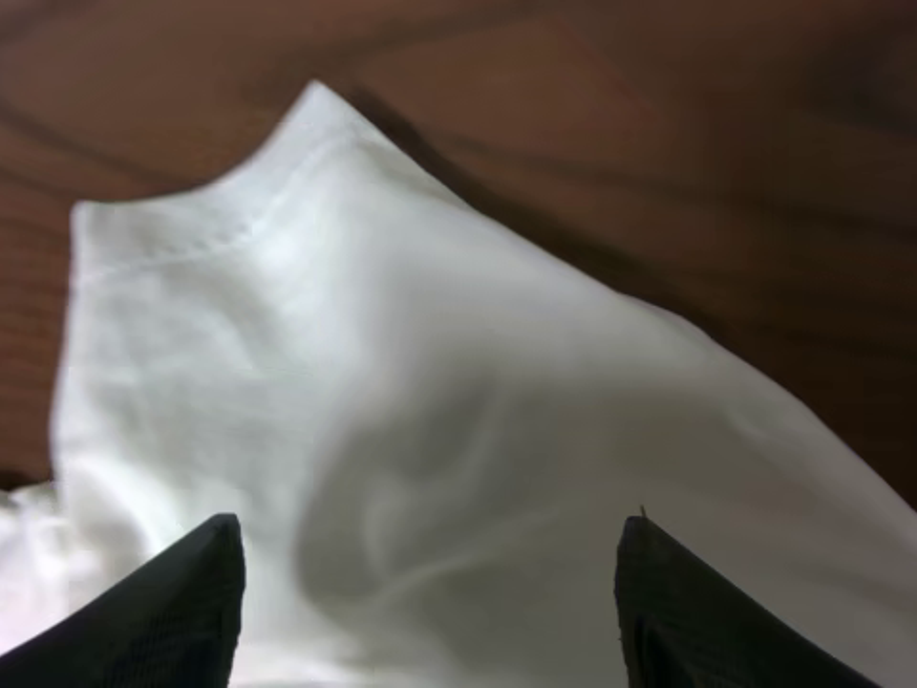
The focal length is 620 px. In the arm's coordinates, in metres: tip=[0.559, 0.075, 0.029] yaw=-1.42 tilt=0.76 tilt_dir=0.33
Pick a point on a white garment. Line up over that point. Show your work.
White garment: at (356, 379)
Where the gripper would land: (456, 563)
Offset right in the picture ≈ -0.021 m
Offset up in the picture ≈ 0.039 m
Picture right, in the arm's axes = (cos(yaw), sin(yaw)) = (cos(-1.42), sin(-1.42)) = (0.150, -0.989)
Picture up, in the arm's axes = (-sin(yaw), cos(yaw)) = (0.989, 0.150)
Move = offset right × picture right + offset up × picture up = -0.021 × (0.150, -0.989) + 0.039 × (0.989, 0.150) = (0.035, 0.027) m
New position = tip + move = (0.559, 0.075) + (0.035, 0.027) = (0.594, 0.102) m
Length of the move = √(0.035² + 0.027²) = 0.044 m
Lined up to begin with (within 0.02 m)? 0.044 ≥ 0.02, so no
